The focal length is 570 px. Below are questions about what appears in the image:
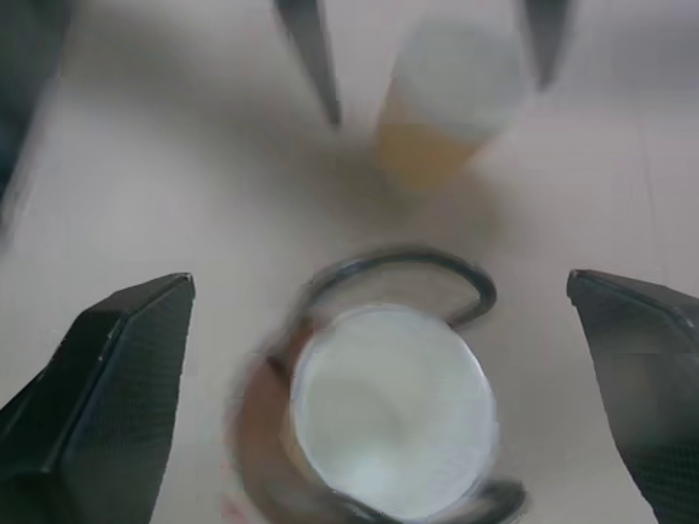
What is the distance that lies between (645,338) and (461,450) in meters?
0.14

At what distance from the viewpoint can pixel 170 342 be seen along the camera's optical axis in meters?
0.09

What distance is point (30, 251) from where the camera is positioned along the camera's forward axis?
0.29 metres

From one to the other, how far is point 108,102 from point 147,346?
30.7 centimetres

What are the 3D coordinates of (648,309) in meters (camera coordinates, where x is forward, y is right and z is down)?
(0.079, 0.041, 0.006)

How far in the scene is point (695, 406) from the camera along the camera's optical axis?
70 mm

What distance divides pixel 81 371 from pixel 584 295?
0.263 ft

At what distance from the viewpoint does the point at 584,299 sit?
0.10 metres

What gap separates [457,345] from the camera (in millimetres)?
226

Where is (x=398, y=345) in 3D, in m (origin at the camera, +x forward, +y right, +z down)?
(0.221, 0.019, 0.032)

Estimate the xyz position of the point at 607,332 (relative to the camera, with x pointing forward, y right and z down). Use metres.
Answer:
(0.091, 0.041, 0.011)

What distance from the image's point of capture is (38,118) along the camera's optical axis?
0.33 metres

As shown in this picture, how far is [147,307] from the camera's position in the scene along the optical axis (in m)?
0.08

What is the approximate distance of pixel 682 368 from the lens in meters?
0.07

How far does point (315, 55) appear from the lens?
0.597 ft

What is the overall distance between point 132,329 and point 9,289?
0.26 meters

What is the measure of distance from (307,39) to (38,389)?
14.7 cm
